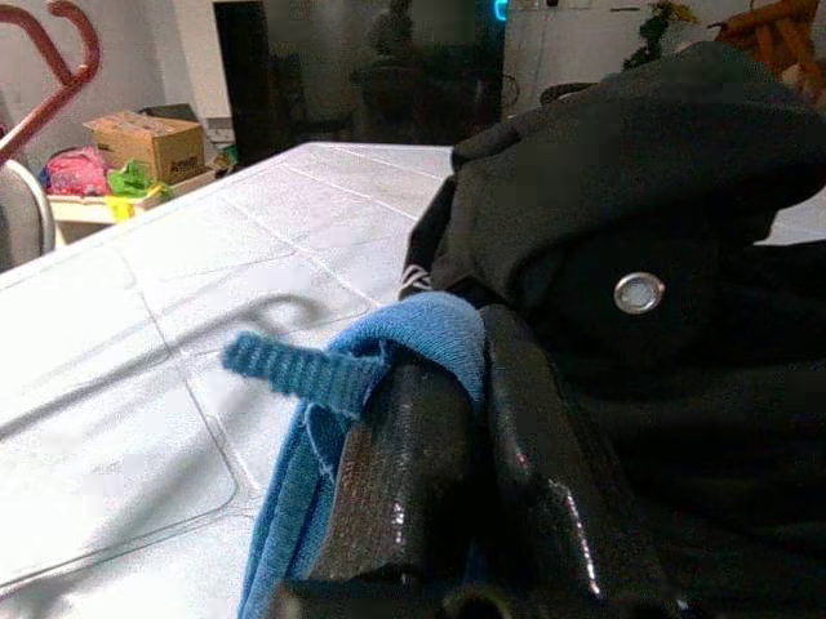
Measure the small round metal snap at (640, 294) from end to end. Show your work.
Real span ≈ 1.4 cm
Endpoints: (613, 294), (664, 294)
Span in pixels = 664 - 613 = 51 px
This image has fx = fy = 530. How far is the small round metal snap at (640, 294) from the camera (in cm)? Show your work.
Distance = focal length · real span / span in pixels = 530 · 1.4 / 51 = 14.5 cm
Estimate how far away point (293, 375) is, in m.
0.064
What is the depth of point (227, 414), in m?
0.224
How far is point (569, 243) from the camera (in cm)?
15.5
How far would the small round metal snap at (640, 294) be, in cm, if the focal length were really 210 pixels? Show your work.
Distance = focal length · real span / span in pixels = 210 · 1.4 / 51 = 5.8 cm
